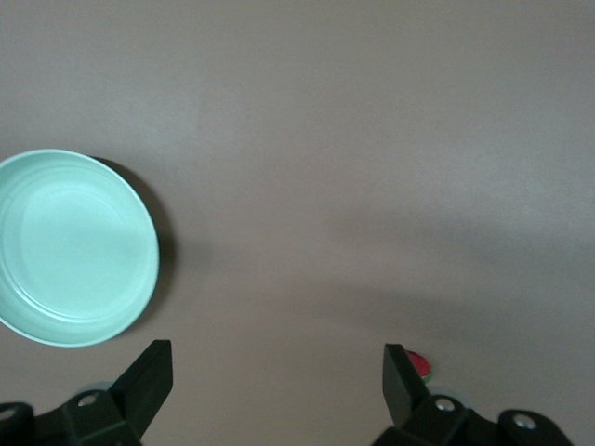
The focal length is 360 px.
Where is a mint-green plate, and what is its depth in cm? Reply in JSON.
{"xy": [79, 251], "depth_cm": 37.3}
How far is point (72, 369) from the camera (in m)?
0.396
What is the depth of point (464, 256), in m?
0.367
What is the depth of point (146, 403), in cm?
12.6
